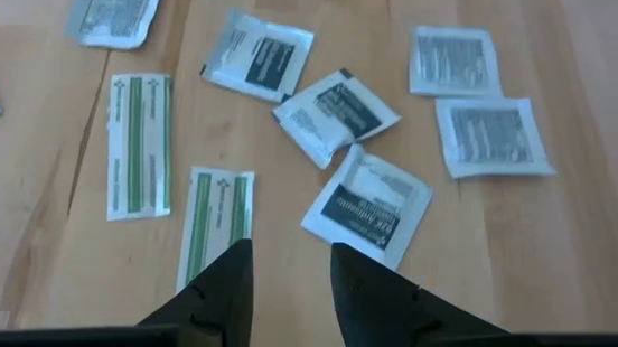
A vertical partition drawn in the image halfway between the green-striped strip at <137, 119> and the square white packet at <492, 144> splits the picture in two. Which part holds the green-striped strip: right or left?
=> Left
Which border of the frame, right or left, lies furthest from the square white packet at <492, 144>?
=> Left
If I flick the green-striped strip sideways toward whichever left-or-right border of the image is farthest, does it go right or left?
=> Right
